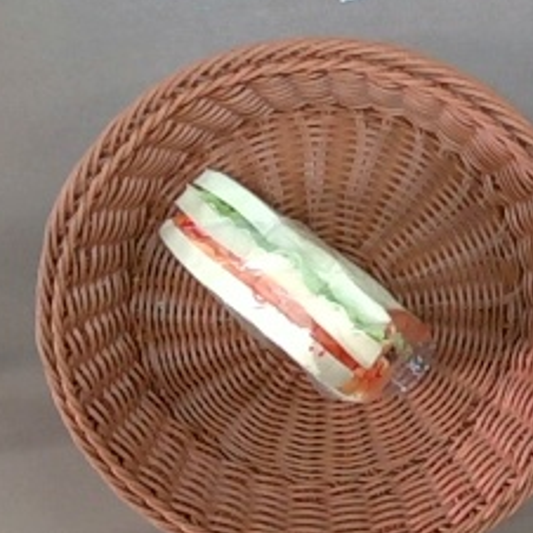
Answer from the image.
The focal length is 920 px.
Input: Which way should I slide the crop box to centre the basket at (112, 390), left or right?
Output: left
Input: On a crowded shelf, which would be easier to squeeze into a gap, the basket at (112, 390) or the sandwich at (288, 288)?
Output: the sandwich
